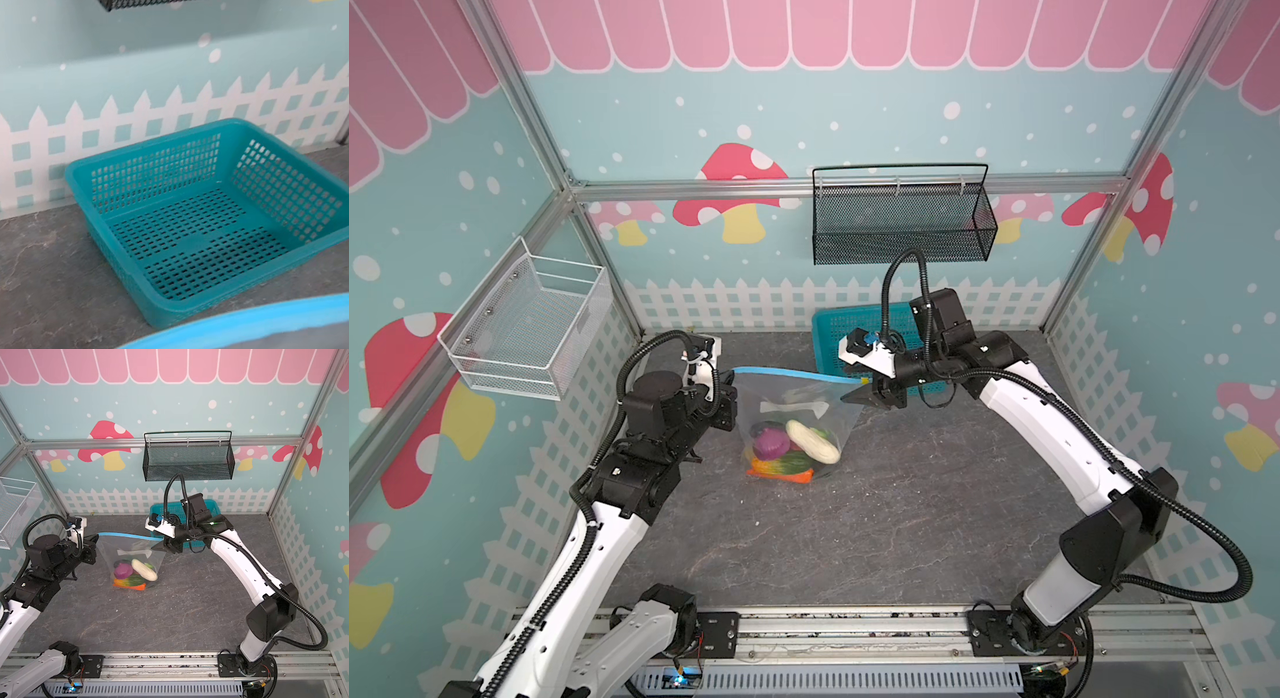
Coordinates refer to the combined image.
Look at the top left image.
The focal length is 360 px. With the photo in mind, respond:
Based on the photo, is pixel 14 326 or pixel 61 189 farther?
pixel 61 189

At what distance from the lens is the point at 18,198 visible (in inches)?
23.42

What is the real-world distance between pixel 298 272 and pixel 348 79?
43.7 cm

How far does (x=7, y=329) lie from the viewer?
0.411 m

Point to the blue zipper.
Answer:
[316, 305]

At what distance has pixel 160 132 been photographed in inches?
27.35

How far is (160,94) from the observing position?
2.138 feet

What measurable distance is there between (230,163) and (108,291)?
13.06 inches

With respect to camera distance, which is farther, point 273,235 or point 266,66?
point 266,66

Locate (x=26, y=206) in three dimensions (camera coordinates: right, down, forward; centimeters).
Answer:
(-26.3, 5.2, 61.3)

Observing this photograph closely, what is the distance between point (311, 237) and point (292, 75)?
303 mm

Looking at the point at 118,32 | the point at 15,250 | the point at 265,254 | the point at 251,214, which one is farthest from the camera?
the point at 251,214

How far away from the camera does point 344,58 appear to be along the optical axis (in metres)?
0.844

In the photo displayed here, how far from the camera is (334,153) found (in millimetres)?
896

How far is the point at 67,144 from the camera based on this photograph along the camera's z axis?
1.954ft

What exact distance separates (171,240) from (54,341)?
0.804 ft

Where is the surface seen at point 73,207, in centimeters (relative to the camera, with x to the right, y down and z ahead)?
(-17.2, 5.2, 60.6)

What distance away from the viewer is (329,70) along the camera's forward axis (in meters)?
0.842
